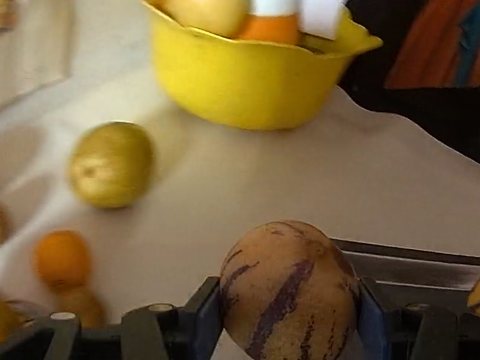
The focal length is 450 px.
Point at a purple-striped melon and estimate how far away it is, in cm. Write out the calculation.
Pixel: (290, 295)
Edge pixels: (223, 301), (356, 291)
Size in pixels = sqrt((356 - 223)**2 + (301 - 291)**2) = 133 px
True size ~ 4.0 cm
Depth = focal length * true size / size in pixels = 450 * 4.0 / 133 = 13.5 cm
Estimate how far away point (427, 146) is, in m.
0.459
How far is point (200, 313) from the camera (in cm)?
11.0
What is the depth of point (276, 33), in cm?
34.6
